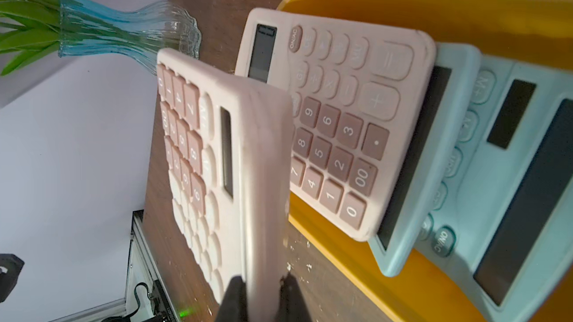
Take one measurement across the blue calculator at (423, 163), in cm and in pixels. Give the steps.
Actual span ≈ 11.3 cm
Edge pixels: (385, 274), (466, 44)
Span in pixels = √((466 − 385)² + (274 − 44)²) = 244 px
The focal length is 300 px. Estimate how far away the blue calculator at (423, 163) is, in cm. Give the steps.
Depth = focal length × actual span / span in pixels = 300 × 11.3 / 244 = 13.9 cm
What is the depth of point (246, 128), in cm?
7.6
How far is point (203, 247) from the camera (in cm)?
13.6
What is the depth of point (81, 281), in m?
0.835
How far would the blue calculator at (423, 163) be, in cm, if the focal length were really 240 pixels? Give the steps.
Depth = focal length × actual span / span in pixels = 240 × 11.3 / 244 = 11.1 cm
